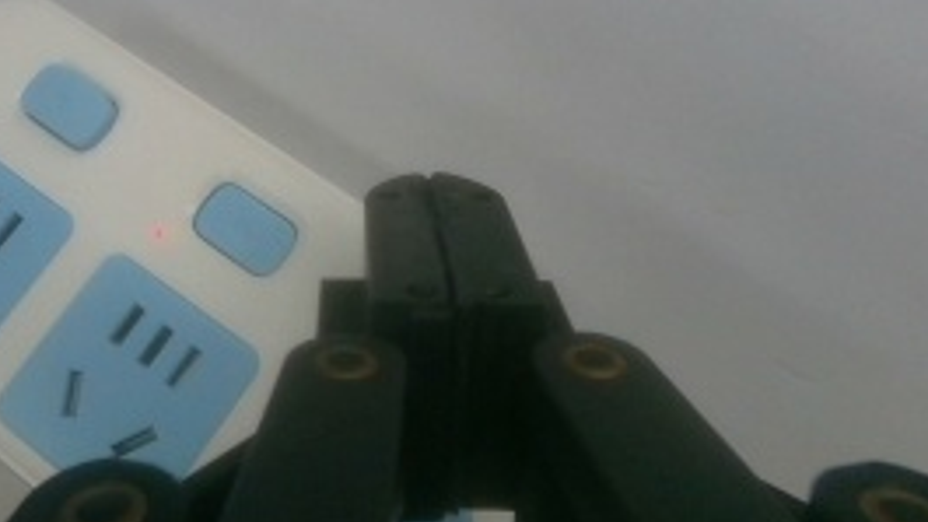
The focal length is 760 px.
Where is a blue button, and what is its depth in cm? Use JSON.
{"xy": [68, 106], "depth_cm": 14.3}
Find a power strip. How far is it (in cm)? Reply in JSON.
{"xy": [57, 236], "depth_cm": 13.7}
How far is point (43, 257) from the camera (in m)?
0.136
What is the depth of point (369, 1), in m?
0.180
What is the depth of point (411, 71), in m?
0.174
